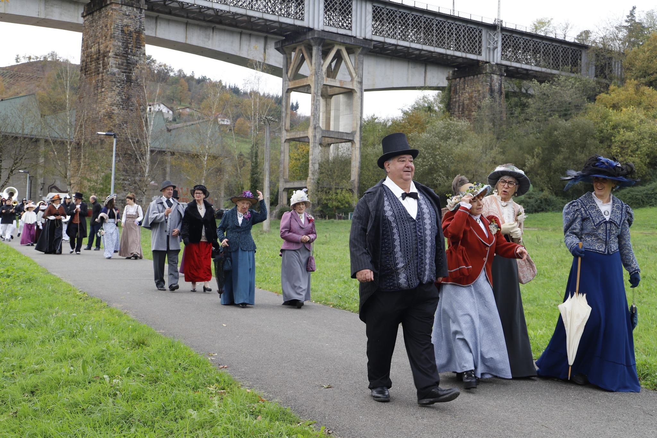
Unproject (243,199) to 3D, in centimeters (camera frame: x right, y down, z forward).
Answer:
(-149, -34, 1145)

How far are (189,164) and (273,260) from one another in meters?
39.7

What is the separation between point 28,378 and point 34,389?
0.22m

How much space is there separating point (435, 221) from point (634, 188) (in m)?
41.8

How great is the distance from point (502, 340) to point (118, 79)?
35911 mm

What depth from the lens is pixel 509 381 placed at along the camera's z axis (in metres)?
6.24

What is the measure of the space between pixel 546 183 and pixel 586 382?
40.8m

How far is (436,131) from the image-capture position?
46.8 meters

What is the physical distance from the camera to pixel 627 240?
641 centimetres

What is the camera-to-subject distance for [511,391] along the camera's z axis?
5855 millimetres

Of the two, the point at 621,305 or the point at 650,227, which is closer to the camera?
the point at 621,305

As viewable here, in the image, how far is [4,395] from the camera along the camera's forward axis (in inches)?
210

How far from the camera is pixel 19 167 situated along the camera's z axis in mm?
51188

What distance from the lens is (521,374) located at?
20.5ft

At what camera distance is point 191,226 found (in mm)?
12328

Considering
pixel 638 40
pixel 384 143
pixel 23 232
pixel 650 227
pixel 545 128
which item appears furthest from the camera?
pixel 638 40

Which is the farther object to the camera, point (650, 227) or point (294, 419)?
point (650, 227)

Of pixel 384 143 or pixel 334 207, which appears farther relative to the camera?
pixel 334 207

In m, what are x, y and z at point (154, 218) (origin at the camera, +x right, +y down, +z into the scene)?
(-3.47, -0.01, 13.07)

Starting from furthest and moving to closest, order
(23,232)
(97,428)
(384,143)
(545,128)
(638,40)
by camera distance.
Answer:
(638,40), (545,128), (23,232), (384,143), (97,428)

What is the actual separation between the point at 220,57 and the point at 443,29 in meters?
16.1

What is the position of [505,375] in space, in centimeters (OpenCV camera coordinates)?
(160, 141, 594)

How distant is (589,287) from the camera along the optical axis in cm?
620
